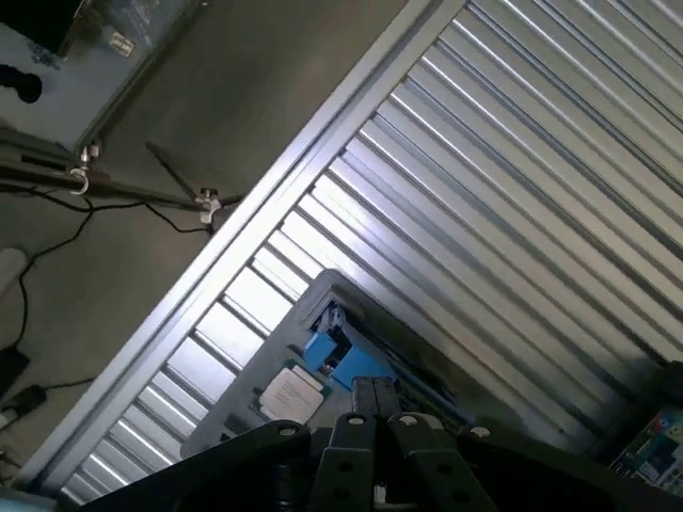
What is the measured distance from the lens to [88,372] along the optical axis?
3.960 feet

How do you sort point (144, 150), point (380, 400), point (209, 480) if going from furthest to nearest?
point (144, 150) > point (380, 400) > point (209, 480)

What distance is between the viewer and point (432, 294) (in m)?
0.353

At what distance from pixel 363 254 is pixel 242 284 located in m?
0.105

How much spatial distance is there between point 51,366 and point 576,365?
1.364 metres

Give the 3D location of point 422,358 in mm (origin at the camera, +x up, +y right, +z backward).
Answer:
(-83, 68, -354)

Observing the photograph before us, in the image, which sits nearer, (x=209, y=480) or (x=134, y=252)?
(x=209, y=480)

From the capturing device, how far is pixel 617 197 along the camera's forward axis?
1.141 ft

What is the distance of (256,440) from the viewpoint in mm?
97

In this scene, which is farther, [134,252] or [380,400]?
[134,252]

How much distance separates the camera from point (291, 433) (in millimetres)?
102

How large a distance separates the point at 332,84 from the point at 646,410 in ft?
3.470

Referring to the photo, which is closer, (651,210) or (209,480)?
(209,480)

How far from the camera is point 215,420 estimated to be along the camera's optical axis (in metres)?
0.352

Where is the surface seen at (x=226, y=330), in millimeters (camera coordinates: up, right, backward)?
(-59, -97, -357)

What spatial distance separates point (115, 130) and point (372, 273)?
1.118 metres

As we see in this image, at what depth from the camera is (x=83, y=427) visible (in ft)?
1.190

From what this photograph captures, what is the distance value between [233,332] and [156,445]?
121 mm

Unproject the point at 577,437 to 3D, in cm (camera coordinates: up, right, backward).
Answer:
(-15.3, 20.4, -35.8)

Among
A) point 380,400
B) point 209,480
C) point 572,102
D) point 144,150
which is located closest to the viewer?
point 209,480

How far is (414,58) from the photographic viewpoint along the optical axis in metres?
0.347

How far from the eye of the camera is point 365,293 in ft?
1.164

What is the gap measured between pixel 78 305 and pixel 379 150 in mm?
1182
